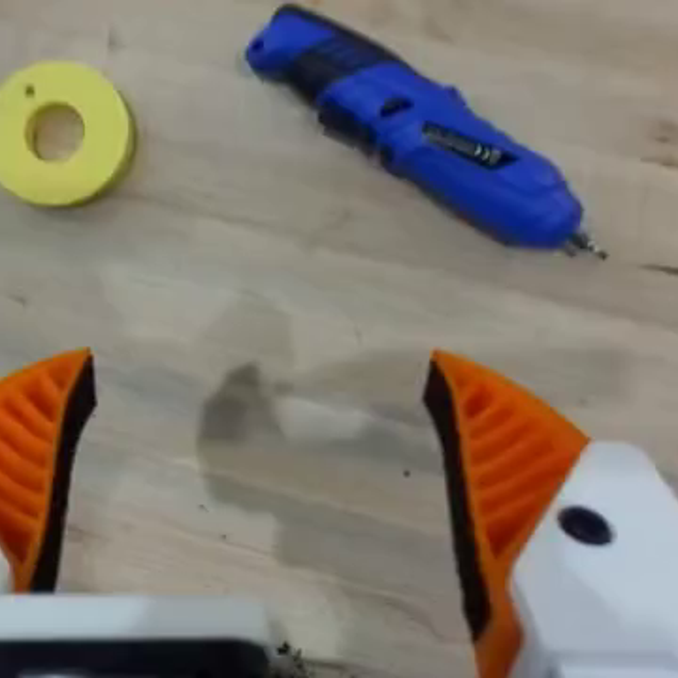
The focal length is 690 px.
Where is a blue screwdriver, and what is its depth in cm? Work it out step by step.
Location: (398, 113)
Endpoints: (409, 179), (460, 98)
Size in pixels = √((460 - 409)² + (179 - 98)²) = 96 px
Actual size ≈ 5.1 cm
Depth = focal length · actual size / size in pixels = 690 · 5.1 / 96 = 36.7 cm
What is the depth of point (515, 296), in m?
0.401
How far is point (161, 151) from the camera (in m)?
0.422
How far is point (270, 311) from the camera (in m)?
0.411
